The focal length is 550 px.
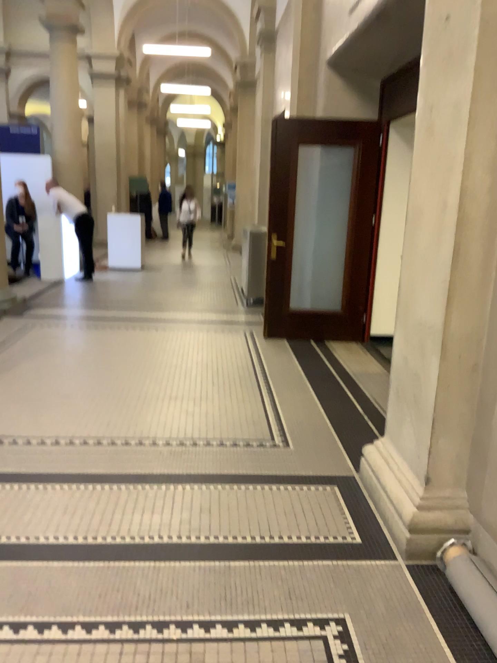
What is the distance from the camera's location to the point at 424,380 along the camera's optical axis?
7.74 feet

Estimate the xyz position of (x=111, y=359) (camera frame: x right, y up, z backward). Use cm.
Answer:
(-109, -29, -444)

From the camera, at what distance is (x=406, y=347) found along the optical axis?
2.56 m

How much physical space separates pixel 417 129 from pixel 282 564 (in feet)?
6.31

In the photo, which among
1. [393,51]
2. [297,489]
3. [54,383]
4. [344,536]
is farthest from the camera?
[393,51]

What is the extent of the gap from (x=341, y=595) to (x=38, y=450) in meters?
1.88

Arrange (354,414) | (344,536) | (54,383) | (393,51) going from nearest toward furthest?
(344,536), (354,414), (54,383), (393,51)

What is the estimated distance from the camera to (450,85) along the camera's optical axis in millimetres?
2123

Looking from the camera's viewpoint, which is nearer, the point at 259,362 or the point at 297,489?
the point at 297,489

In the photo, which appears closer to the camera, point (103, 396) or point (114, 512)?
point (114, 512)

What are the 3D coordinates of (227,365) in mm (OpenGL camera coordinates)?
(-156, -325, -4406)

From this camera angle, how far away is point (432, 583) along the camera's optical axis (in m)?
2.19

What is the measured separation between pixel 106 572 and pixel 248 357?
2587 millimetres

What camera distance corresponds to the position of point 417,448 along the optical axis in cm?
244

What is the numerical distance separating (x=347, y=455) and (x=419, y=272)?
1287 mm

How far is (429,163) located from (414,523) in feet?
4.91

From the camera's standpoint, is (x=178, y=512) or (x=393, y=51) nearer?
(x=178, y=512)

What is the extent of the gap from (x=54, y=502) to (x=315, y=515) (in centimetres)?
125

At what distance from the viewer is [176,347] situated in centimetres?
472

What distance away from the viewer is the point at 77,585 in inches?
82.8

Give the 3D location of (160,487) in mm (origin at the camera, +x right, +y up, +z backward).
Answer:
(-437, -817, -2787)

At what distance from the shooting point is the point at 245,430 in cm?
343

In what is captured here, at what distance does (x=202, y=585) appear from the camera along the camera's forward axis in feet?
6.99
